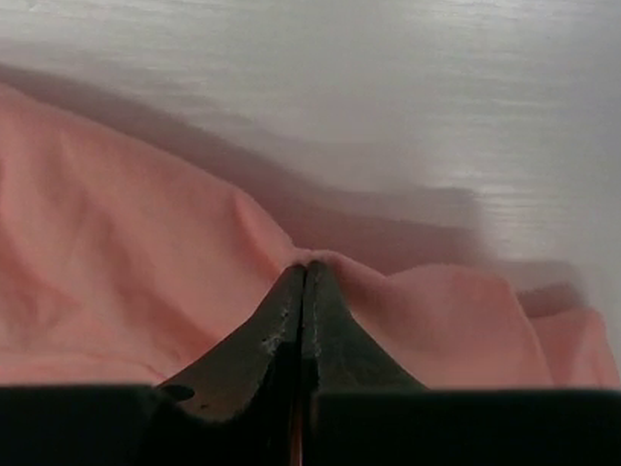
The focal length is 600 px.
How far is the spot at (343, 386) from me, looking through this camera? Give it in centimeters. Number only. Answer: 7.9
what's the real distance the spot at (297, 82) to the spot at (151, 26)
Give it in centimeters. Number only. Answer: 4.1
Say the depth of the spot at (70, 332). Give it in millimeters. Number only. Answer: 172
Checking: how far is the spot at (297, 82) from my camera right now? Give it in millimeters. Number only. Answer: 161
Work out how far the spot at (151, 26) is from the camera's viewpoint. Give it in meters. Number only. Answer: 0.157
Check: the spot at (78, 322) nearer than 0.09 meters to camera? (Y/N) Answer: N
